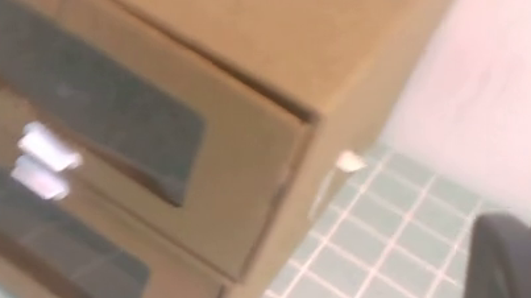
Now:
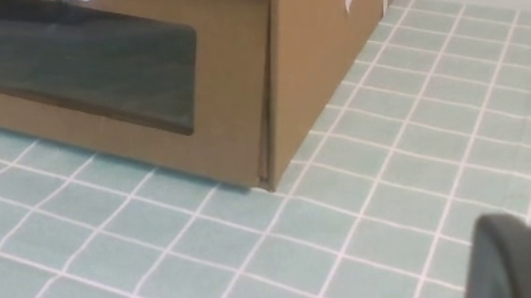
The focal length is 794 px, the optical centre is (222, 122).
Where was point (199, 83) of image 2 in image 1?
out of view
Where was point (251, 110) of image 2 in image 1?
out of view
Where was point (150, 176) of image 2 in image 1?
out of view
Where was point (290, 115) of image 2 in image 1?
out of view
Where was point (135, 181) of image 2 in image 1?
out of view
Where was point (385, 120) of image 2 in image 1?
out of view
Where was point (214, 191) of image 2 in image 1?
out of view
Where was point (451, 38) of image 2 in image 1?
[405, 228]
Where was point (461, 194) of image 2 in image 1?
out of view
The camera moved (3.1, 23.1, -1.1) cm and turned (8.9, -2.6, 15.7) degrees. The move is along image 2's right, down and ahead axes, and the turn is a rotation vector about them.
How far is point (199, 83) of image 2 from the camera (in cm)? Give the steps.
Same point in image 1: out of view, so can't triangulate
Depth by eye ≈ 50.5 cm
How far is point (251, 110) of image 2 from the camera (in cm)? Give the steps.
Same point in image 1: out of view, so can't triangulate
Depth by eye ≈ 49.8 cm
